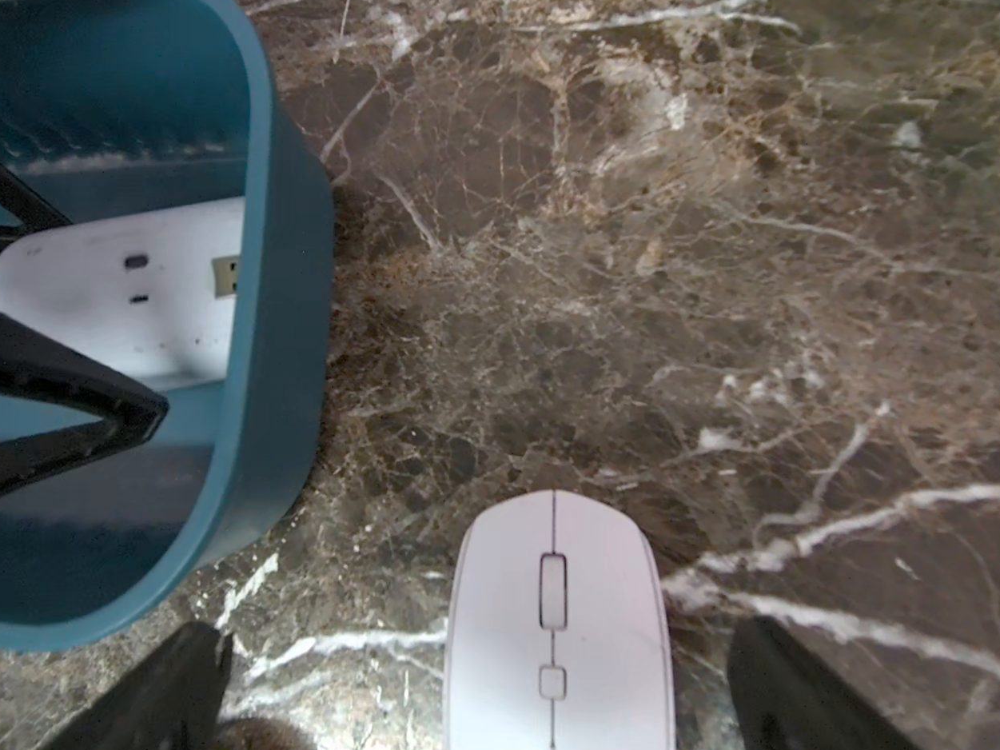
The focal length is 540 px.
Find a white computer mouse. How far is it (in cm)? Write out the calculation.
Location: (557, 667)
Edge pixels: (445, 658), (669, 658)
Apparent size = 669 - 445 = 224 px
Actual size ~ 5.6 cm
Depth = focal length * actual size / apparent size = 540 * 5.6 / 224 = 13.5 cm
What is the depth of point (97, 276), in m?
0.169
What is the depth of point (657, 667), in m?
0.132
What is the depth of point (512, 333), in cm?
17.8
